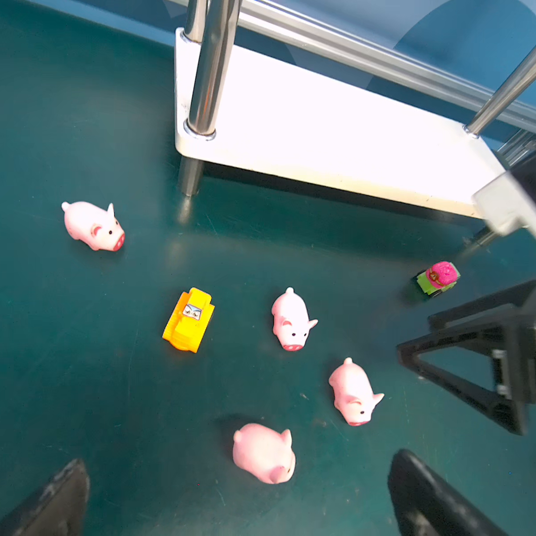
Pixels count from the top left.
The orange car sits 139 mm from the gripper's fingertips.
